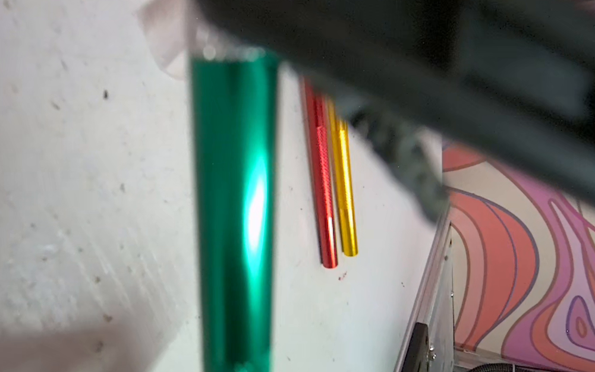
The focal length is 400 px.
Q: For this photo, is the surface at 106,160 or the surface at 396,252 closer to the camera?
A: the surface at 106,160
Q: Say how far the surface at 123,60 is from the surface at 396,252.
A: 11.0 in
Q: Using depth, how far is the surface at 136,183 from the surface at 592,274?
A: 24.2 in
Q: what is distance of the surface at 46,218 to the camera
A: 2.8 in
